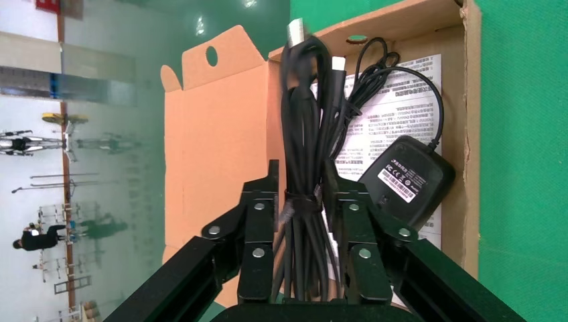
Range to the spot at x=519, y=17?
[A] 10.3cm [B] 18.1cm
B
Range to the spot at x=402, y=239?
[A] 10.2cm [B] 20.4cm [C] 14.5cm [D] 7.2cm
A
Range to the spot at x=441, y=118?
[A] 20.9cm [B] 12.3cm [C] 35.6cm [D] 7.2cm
A
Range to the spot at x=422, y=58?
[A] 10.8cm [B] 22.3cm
B
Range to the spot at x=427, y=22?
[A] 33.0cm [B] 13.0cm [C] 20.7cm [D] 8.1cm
C
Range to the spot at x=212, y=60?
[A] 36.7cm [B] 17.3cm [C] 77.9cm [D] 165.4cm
A
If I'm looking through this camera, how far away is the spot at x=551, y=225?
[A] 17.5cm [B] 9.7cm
A
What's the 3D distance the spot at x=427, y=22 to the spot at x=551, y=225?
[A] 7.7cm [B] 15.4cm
B
